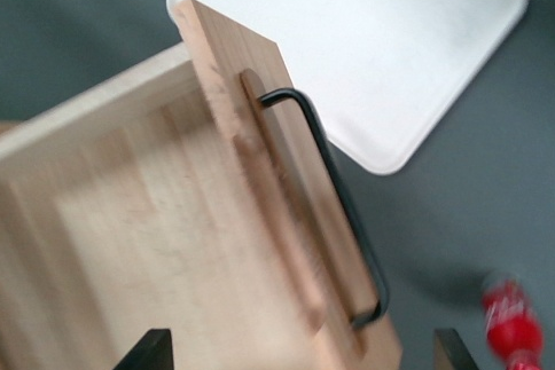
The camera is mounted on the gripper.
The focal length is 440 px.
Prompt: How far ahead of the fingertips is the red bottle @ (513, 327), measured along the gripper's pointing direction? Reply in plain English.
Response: To be level with the red bottle @ (513, 327), the gripper must still advance 24.7 cm.

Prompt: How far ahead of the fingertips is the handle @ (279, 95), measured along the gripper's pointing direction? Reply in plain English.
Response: To be level with the handle @ (279, 95), the gripper must still advance 10.1 cm.

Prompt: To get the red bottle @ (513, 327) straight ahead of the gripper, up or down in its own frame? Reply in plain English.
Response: To aim directly at the red bottle @ (513, 327), the end effector must shift, in its own frame, down.

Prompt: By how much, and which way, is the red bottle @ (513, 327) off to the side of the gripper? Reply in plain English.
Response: For the fingers to line up with the red bottle @ (513, 327), the hand should shift 18.4 cm to the right.

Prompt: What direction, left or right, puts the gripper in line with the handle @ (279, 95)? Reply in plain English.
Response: Relative to my fingers, the handle @ (279, 95) is on my left.

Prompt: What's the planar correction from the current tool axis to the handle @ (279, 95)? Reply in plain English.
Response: The in-plane displacement from the gripper axis to the handle @ (279, 95) amounts to 1.7 cm to the left and 9.0 cm up.

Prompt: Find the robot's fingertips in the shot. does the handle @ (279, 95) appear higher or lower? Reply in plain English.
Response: The handle @ (279, 95) is higher in the shot.

